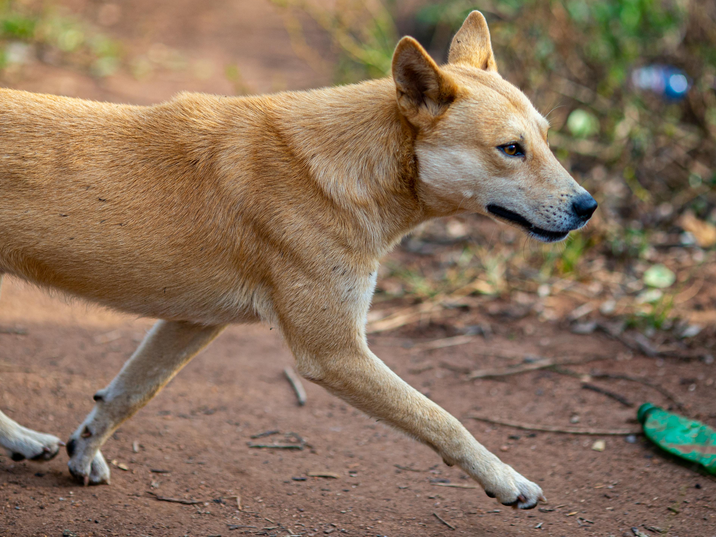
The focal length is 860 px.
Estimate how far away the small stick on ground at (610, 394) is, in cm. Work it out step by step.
Endpoints: (582, 383), (633, 404)
True size ≈ 29.7 cm
Size in the image = sqrt((633 - 582)^2 + (404 - 383)^2) = 55 px
Depth = focal length * true size / size in the image = 860 * 29.7 / 55 = 464.4 cm
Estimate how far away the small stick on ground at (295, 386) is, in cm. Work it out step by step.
Endpoints: (285, 367), (304, 405)
True size ≈ 23.3 cm
Size in the image = sqrt((304 - 285)^2 + (405 - 367)^2) = 42 px
Depth = focal length * true size / size in the image = 860 * 23.3 / 42 = 477.1 cm
